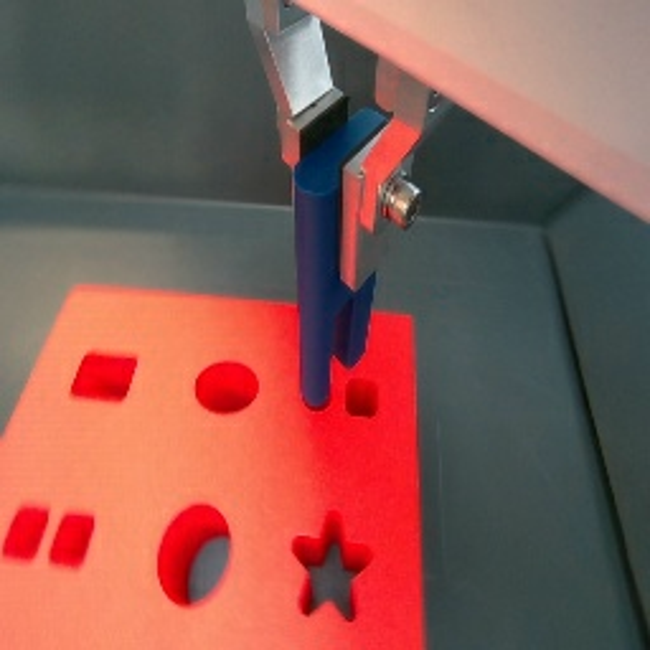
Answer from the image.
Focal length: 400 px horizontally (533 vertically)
[request] I'd like the distance from the camera to pixel column 298, row 567. No need to be exact. Tell me briefly.
[reply] Close to 0.19 metres.
[request] In this photo, does pixel column 36, row 326 lie less than 0.6 metres from the point the shot was taken from? (yes/no)
[reply] Yes
[request] between pixel column 397, row 323 and pixel column 580, row 272 which is further from camera
Tell me briefly.
[reply] Farther: pixel column 580, row 272
